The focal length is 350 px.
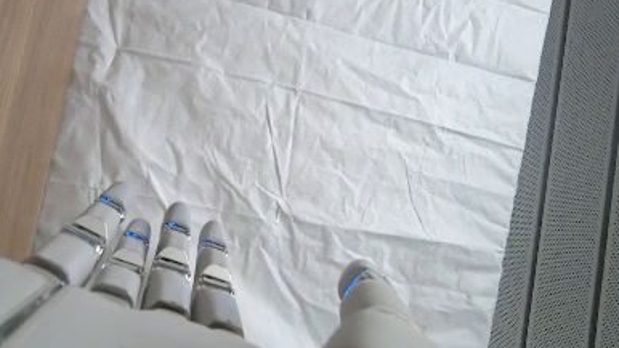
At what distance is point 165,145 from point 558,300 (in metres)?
1.444

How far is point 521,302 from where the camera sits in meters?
1.507

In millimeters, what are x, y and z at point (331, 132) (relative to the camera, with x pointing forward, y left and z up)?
(652, -28, 63)

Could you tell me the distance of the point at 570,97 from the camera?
5.289ft

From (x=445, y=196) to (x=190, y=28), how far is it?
532 millimetres

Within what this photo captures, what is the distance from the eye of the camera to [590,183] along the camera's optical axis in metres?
1.465

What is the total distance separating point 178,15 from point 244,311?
0.452 meters

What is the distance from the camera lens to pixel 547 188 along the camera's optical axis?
5.137 feet

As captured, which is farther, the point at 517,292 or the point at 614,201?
the point at 517,292

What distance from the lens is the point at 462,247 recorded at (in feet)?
2.458

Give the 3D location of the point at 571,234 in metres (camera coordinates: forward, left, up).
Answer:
(1.456, -0.858, -0.210)

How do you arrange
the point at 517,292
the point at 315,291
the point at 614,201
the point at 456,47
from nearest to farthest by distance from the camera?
the point at 315,291 → the point at 456,47 → the point at 614,201 → the point at 517,292

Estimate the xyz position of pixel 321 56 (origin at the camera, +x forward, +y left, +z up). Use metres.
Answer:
(0.659, -0.010, 0.181)

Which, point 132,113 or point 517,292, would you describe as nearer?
point 132,113

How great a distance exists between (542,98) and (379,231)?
1.301 meters

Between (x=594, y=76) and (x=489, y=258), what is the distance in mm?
1103

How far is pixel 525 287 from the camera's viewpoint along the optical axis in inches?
59.65

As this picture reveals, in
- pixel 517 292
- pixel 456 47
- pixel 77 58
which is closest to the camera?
pixel 77 58

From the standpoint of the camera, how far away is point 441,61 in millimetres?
764

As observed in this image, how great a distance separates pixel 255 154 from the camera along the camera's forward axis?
23.17 inches

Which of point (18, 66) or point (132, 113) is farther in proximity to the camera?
point (132, 113)

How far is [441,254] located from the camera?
729 mm

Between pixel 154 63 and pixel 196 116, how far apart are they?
98 mm
